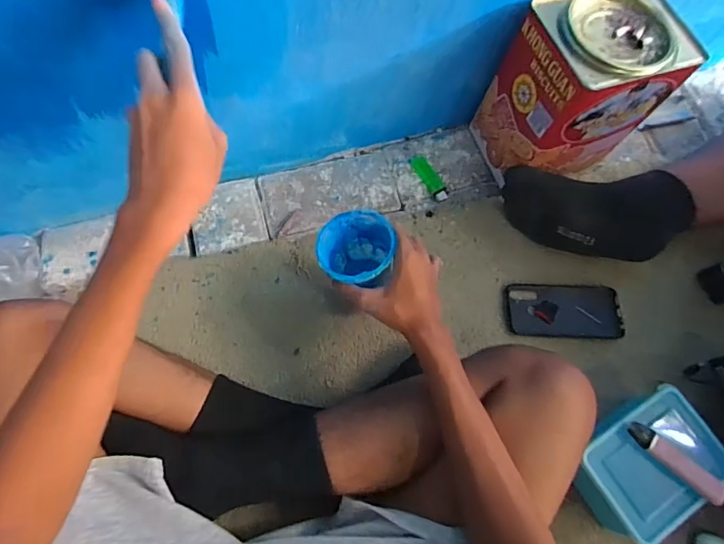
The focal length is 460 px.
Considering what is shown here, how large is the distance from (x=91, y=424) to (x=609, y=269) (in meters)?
0.695

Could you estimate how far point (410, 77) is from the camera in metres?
0.643

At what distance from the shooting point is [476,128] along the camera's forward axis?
74.5 centimetres

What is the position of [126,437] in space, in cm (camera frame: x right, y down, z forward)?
(-27.0, 18.8, 52.1)

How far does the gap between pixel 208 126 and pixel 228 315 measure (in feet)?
1.143

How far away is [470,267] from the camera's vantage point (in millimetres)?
706

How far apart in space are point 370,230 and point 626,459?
1.315 feet

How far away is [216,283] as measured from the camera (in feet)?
2.119

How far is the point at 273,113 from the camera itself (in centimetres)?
61.3

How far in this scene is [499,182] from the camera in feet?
2.366

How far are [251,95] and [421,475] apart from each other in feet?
1.574

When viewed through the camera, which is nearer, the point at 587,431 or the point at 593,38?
the point at 587,431

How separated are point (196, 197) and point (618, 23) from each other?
558 mm

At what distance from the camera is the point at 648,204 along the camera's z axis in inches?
27.58

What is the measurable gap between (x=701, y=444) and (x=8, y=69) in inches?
34.65

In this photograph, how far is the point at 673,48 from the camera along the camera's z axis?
56.2 centimetres

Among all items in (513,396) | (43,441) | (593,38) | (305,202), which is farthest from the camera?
(305,202)

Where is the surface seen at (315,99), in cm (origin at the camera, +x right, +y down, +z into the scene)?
(-6.5, -23.9, 62.0)

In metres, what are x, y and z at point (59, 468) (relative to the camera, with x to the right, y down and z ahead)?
(-0.212, 0.137, 0.318)

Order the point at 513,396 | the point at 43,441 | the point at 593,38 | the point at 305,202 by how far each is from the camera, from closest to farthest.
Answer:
the point at 43,441 < the point at 513,396 < the point at 593,38 < the point at 305,202

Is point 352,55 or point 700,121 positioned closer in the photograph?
point 352,55

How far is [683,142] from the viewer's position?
81.9 centimetres

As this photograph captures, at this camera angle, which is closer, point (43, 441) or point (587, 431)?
point (43, 441)
